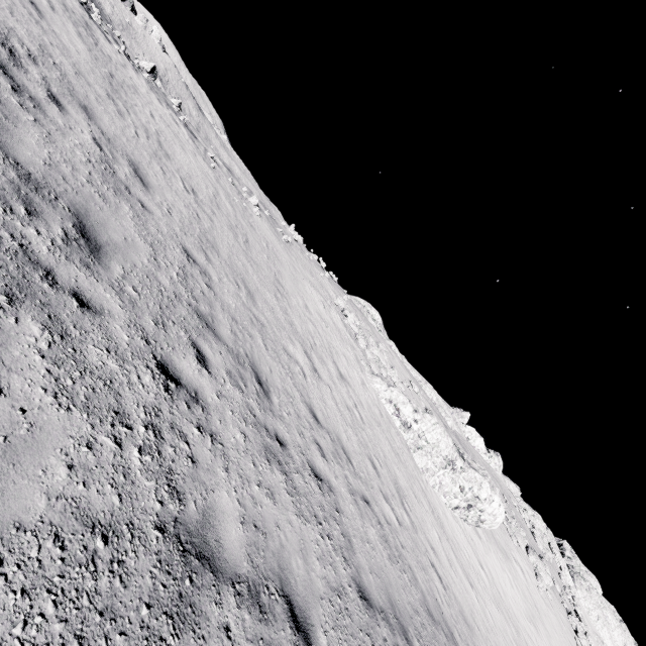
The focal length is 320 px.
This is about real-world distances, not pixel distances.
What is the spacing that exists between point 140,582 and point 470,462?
21.1 meters

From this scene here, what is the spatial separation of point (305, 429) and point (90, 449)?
5.53m

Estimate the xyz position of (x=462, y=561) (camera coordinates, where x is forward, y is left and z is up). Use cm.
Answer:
(1509, -653, -1115)

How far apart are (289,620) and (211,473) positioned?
1919 millimetres

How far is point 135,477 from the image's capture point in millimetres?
3105

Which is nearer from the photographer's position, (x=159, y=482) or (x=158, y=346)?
(x=159, y=482)

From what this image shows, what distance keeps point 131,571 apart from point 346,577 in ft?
14.3

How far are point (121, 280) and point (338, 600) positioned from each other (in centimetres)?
588

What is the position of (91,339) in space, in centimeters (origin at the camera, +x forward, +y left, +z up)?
(361, 259, -19)

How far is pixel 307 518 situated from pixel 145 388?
142 inches

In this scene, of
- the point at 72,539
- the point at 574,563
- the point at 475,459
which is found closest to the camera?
the point at 72,539

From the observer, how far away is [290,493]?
5562 mm

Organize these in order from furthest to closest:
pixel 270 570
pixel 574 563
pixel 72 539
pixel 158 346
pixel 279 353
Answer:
1. pixel 574 563
2. pixel 279 353
3. pixel 158 346
4. pixel 270 570
5. pixel 72 539

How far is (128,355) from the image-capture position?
3990mm

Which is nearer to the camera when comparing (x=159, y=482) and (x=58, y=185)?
(x=159, y=482)

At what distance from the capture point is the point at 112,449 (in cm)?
305

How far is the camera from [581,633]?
90.5ft

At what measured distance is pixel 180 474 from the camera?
362 centimetres

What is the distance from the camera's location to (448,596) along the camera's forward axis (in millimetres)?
10711

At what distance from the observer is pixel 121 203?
6.23m

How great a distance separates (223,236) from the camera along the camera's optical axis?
11.4 metres

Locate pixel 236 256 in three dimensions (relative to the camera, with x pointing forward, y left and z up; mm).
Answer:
(11367, 3037, 2327)

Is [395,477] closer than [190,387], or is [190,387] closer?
[190,387]
